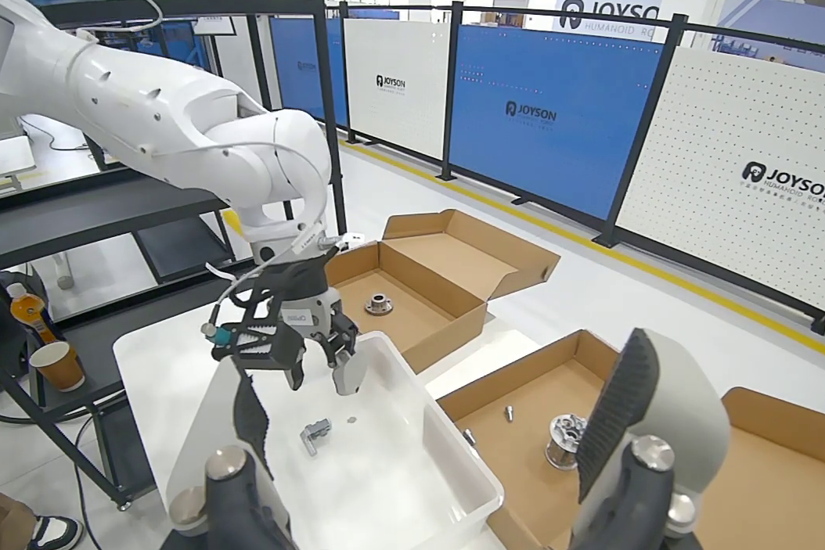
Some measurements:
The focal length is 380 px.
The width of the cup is 72mm.
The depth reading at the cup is 718mm.
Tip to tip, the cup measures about 111mm.
